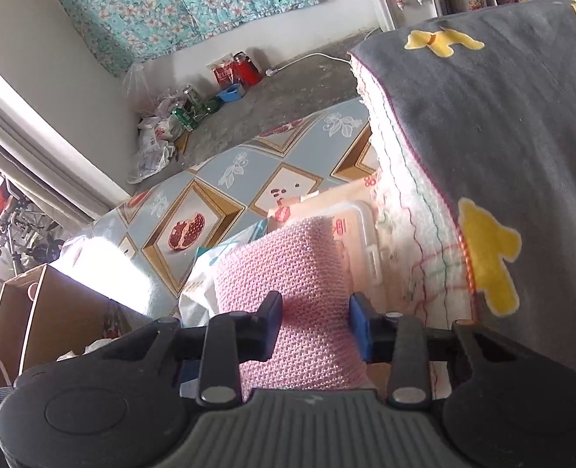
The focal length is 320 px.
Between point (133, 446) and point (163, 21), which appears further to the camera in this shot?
point (163, 21)

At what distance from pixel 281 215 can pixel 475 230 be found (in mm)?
163

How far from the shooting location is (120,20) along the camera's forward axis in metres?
1.323

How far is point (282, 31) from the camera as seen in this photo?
1475mm

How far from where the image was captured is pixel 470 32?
0.254 metres

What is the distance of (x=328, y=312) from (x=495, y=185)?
0.136 meters

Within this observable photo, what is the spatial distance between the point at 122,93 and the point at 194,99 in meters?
0.499

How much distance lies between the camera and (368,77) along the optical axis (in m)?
0.293

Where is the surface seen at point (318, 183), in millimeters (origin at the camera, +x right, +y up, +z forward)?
(33, 54, 349)

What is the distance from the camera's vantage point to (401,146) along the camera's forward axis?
21.7cm

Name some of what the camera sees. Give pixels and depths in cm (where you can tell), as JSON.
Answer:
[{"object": "peach wipes pack", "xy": [353, 237], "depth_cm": 22.6}, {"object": "cardboard box", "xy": [41, 315]}, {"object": "pink cloth", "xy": [297, 307], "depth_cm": 13.4}]

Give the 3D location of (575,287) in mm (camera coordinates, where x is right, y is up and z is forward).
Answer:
(158, -32, 126)

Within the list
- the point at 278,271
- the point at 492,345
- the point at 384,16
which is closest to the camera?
the point at 492,345

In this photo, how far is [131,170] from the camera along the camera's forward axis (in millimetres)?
1713

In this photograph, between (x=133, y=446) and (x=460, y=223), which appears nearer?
(x=133, y=446)

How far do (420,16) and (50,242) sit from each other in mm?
2466

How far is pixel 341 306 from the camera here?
13.1cm

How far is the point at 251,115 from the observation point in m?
1.497
